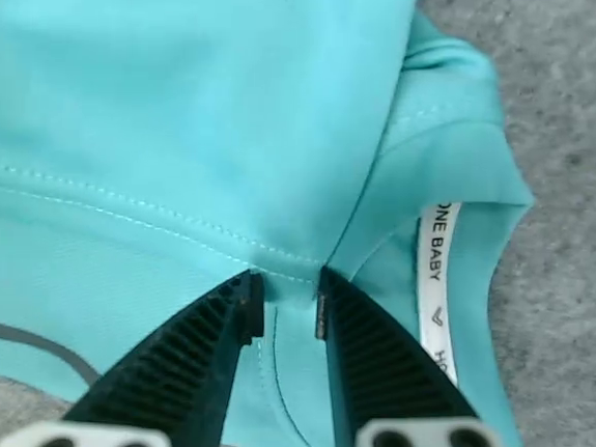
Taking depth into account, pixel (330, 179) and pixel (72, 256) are 82 mm apart.
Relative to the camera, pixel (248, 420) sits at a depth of 157 mm.
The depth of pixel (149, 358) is 95 mm.
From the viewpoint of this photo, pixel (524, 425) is 185 mm away.
